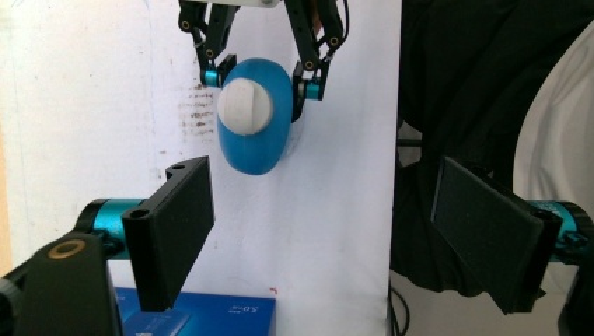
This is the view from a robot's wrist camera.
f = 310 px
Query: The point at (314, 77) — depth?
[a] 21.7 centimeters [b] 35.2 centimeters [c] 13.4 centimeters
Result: a
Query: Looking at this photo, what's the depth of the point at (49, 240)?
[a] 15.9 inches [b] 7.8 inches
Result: a
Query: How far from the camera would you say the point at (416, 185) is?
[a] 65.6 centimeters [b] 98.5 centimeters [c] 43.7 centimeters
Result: c
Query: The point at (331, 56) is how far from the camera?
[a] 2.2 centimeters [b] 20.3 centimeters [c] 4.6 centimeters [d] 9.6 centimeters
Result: b
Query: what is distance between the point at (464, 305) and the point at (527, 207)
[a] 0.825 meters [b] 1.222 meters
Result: b
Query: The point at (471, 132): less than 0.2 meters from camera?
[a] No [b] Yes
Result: a
